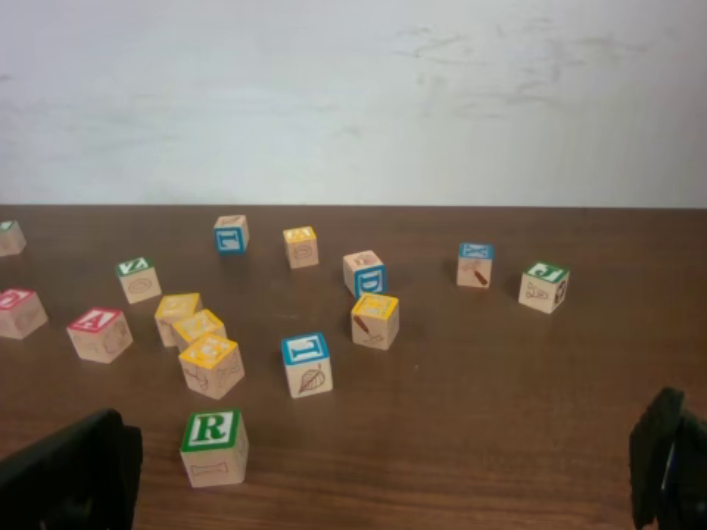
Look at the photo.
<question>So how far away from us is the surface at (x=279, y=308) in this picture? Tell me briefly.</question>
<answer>The depth of the surface at (x=279, y=308) is 17.2 in.</answer>
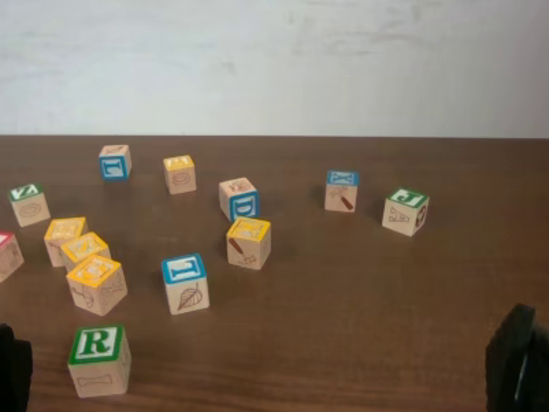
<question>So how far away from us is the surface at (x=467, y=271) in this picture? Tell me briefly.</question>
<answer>The depth of the surface at (x=467, y=271) is 15.3 in.</answer>
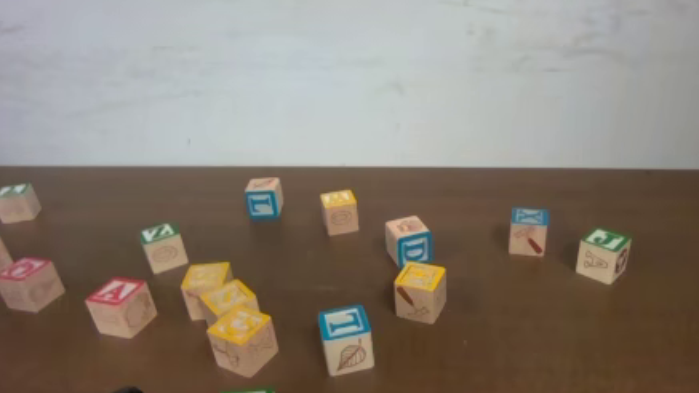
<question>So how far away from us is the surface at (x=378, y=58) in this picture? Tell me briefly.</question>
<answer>The depth of the surface at (x=378, y=58) is 23.5 in.</answer>
